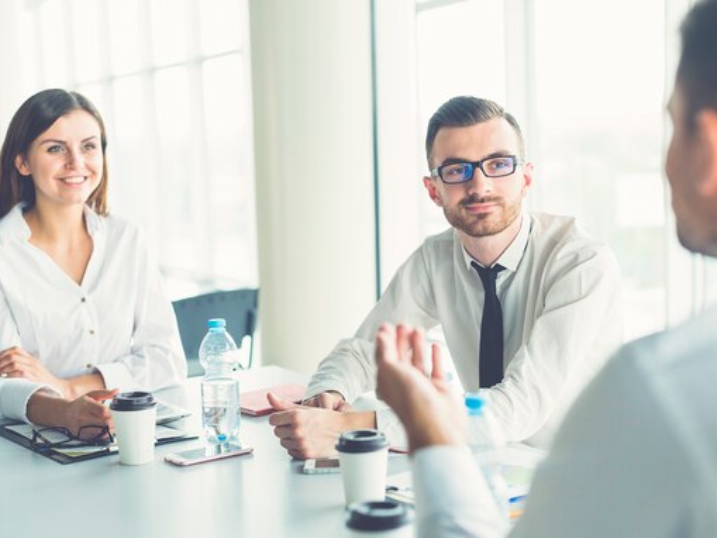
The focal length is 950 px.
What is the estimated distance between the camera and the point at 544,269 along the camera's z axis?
2529 millimetres

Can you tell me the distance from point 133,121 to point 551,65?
18.3 ft

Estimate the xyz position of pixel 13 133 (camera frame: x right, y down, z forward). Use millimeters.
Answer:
(-1065, -420, 2951)

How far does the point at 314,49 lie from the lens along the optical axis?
4483 millimetres

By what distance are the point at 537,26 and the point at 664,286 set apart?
1500 millimetres

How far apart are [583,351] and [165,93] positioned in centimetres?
656

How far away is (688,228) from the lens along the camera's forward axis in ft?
3.37

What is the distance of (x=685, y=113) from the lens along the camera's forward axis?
3.16ft

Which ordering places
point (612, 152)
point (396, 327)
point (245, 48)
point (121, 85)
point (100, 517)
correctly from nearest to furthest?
point (396, 327) → point (100, 517) → point (612, 152) → point (245, 48) → point (121, 85)

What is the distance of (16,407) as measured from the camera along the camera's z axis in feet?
8.22

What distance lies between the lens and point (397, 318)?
2.80 metres

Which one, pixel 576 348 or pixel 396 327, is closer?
pixel 396 327

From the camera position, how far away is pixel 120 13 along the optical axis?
903 centimetres

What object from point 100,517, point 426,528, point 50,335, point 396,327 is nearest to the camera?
point 426,528

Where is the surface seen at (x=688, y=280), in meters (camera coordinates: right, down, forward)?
(1.21, 0.04, 3.45)

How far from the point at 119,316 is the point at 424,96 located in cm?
269

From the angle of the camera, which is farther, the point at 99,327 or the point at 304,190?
the point at 304,190

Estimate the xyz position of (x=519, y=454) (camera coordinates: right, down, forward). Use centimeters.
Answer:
(35, 40, 203)

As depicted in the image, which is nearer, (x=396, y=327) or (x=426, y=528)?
(x=426, y=528)

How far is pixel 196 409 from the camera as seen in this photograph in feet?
8.38

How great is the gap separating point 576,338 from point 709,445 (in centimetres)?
156

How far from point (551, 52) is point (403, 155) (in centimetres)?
87

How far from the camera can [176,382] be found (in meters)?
2.85
